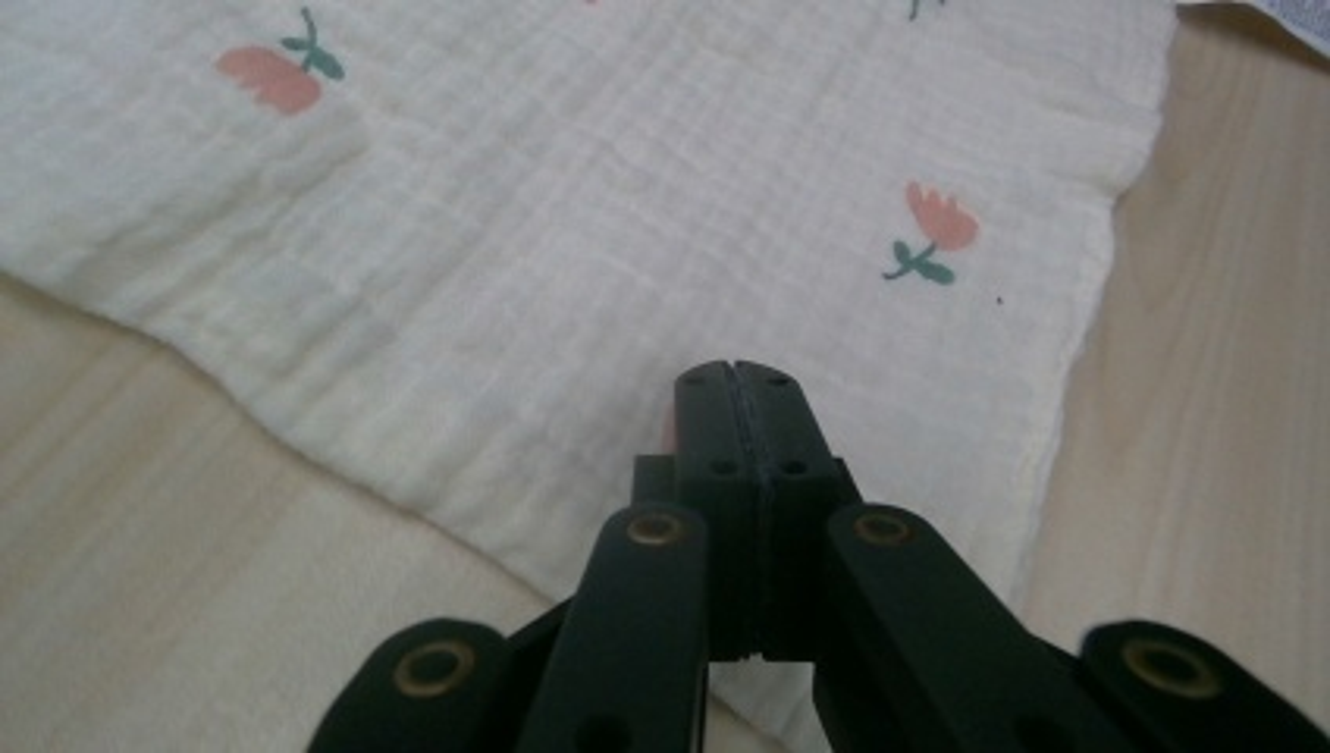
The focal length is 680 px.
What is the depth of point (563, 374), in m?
0.116
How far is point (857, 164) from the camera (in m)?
0.151
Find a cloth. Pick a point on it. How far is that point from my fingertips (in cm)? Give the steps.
Where the fingertips would meet: pixel (723, 422), depth ≈ 11.4 cm
Cloth: pixel (462, 211), depth ≈ 12.5 cm
Forward = object depth − fingertip depth = 12.5 − 11.4 = 1.1 cm
Right of the fingertips ≈ -4.7 cm
Down from the fingertips ≈ -3.8 cm
Straight-line distance = √(forward² + right² + down²) = √(1.1² + (-4.7)² + (-3.8)²) = 6.1 cm
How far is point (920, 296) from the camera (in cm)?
13.9
